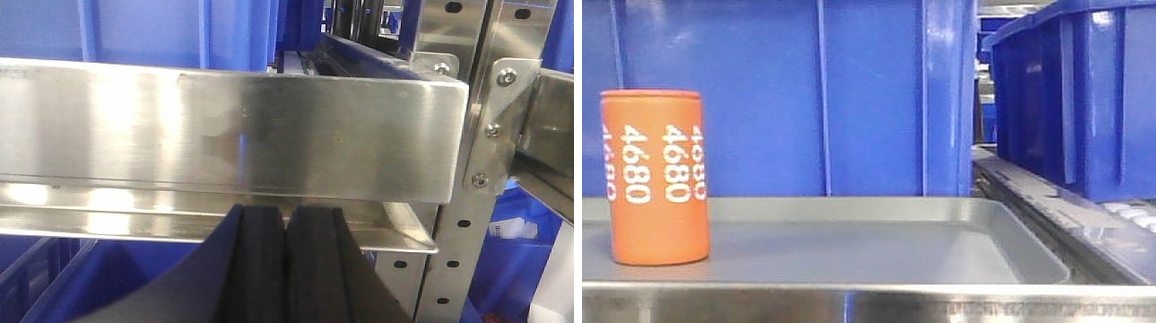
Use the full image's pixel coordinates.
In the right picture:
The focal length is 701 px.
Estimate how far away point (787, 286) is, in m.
0.214
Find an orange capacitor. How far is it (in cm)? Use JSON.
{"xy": [657, 178], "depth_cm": 32.8}
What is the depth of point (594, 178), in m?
0.491
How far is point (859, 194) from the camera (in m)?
0.490
